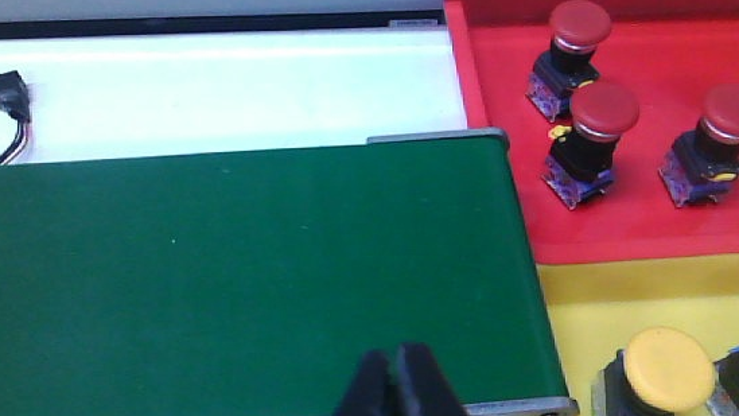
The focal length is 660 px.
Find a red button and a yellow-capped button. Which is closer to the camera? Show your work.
Red button: at (580, 24), depth ~ 40.9 cm
Yellow-capped button: at (668, 368), depth ~ 28.5 cm
Compare the depths: 28.5 < 40.9
Answer: yellow-capped button
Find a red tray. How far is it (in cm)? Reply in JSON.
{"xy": [692, 31], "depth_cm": 52.1}
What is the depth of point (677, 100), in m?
0.479
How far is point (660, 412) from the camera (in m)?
0.288
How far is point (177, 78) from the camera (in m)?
0.482
